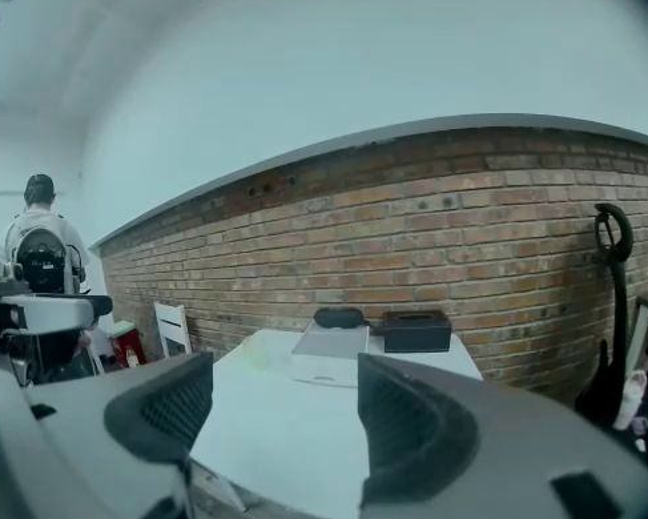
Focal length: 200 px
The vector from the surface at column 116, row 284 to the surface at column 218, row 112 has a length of 78 in.
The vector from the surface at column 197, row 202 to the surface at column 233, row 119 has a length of 19 in.
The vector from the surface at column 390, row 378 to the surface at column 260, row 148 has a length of 29 in.
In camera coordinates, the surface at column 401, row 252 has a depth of 27 in.
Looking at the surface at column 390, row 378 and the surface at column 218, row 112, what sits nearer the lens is the surface at column 390, row 378.
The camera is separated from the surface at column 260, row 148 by 24 in.
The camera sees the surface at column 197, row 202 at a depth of 35 in.
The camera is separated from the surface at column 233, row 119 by 24 in.
